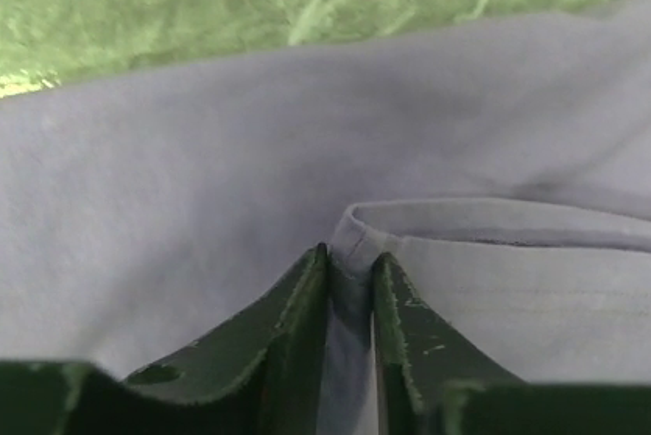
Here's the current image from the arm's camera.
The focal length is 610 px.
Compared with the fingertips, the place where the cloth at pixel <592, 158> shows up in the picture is higher.
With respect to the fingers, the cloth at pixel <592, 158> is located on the right.
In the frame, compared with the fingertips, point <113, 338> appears lower.
